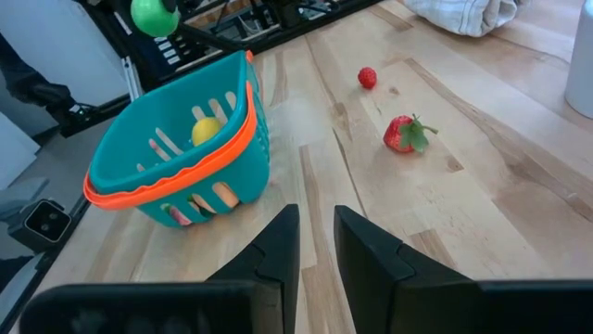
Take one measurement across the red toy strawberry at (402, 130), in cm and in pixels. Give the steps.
Actual size: about 3.7 cm
Opposite edges: (390, 122), (424, 146)
Size in the image = sqrt((424 - 390)^2 + (146 - 122)^2) = 42 px
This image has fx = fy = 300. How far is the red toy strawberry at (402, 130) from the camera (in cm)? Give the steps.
Distance from the camera = focal length * actual size / size in the image = 300 * 3.7 / 42 = 26.4 cm
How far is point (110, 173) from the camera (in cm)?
29.4
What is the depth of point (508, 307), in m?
0.04
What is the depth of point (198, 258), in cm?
28.1
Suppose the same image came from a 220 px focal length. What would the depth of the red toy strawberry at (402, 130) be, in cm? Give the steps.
Distance from the camera = focal length * actual size / size in the image = 220 * 3.7 / 42 = 19.4 cm
